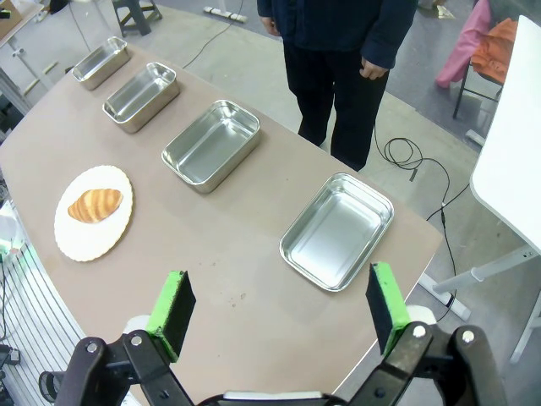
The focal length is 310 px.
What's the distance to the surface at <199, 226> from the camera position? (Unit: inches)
22.0 inches.
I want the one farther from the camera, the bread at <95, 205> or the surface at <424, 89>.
The surface at <424, 89>.
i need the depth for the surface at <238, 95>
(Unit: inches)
74.2 inches.
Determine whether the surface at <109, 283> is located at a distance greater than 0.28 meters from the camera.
Yep.
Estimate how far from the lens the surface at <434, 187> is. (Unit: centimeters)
150.3 centimeters.
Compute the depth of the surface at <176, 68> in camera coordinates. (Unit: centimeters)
73.1 centimeters.
